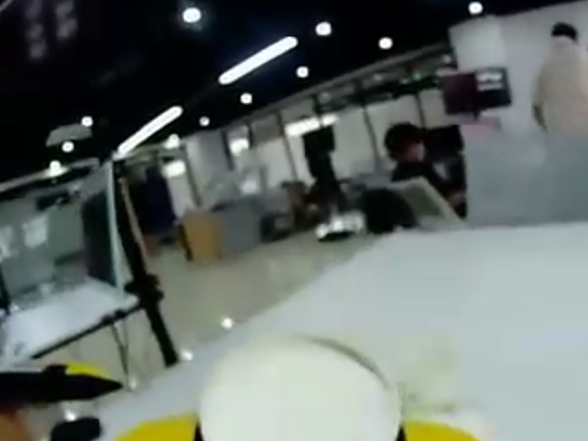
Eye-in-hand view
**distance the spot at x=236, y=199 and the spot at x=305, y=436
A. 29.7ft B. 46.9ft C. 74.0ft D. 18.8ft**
D

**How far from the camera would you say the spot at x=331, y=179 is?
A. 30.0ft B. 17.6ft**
B

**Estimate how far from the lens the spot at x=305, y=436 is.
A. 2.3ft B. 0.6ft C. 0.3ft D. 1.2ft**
C

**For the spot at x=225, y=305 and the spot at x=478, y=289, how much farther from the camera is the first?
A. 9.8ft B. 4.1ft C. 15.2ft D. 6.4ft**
A

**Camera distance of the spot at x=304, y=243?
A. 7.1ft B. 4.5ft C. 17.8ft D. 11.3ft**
C

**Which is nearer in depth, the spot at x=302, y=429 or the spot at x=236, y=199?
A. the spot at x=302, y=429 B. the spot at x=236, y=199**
A

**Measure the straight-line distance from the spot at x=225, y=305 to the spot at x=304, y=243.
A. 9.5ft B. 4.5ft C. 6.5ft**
C

